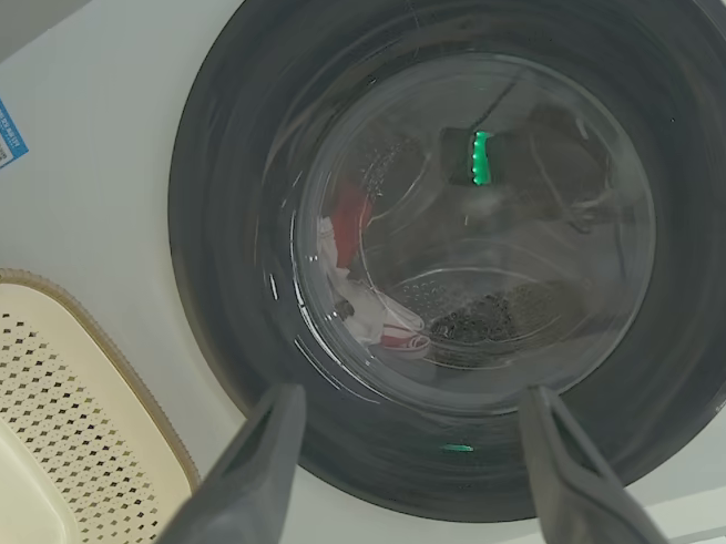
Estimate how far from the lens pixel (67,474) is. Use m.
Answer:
About 0.485 metres from the camera.
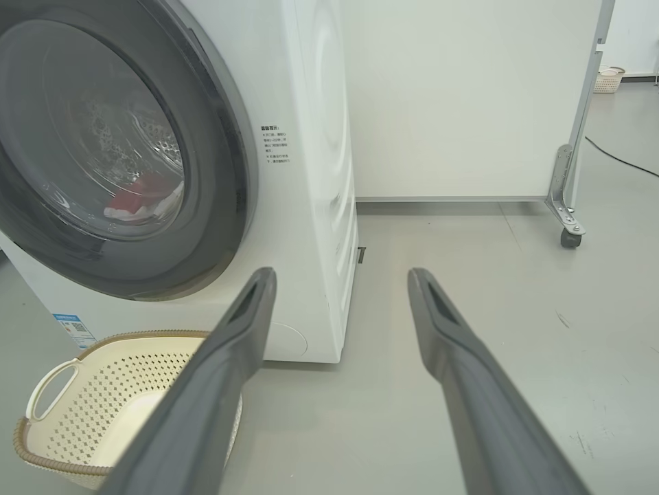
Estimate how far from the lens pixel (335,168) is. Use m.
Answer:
About 0.607 metres from the camera.
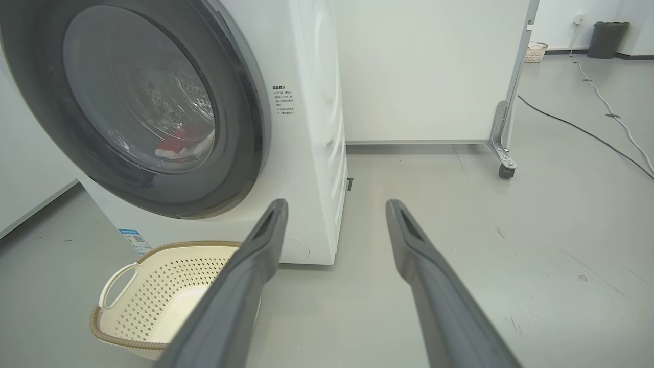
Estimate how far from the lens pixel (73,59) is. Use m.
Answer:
About 0.399 metres from the camera.
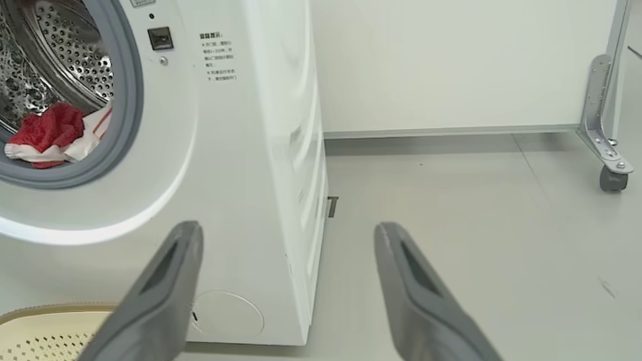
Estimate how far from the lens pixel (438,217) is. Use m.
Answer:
About 0.886 metres from the camera.
